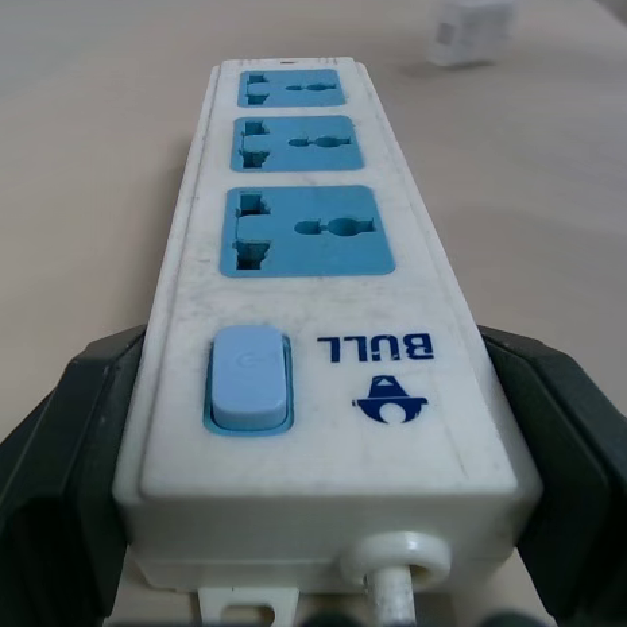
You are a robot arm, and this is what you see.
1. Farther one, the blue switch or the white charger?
white charger
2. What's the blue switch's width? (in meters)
0.012
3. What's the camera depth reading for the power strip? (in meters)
0.092
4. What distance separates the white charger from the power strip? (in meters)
0.281
